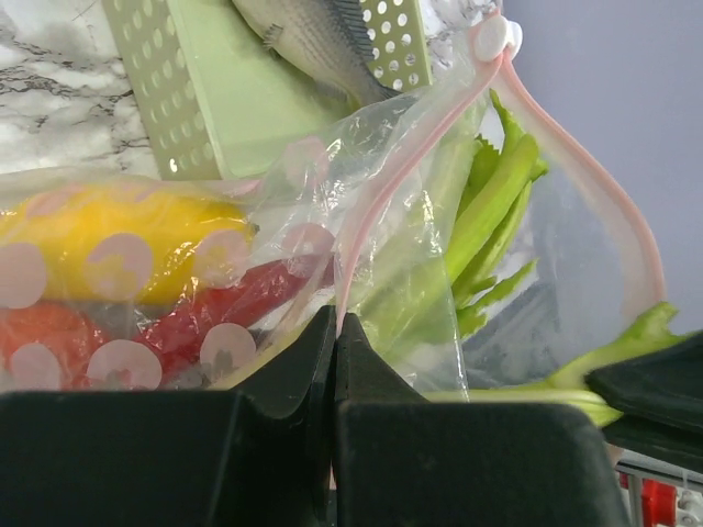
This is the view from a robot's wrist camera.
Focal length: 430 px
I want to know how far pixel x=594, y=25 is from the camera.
The depth is 59.0 cm.
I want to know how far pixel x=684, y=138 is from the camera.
The depth is 56.7 cm.
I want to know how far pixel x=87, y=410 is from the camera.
The depth is 3.3 cm.
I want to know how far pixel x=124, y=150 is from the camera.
The depth is 25.2 cm.
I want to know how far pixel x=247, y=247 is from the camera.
The depth is 17.1 cm.
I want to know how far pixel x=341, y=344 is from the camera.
The depth is 10.9 cm.
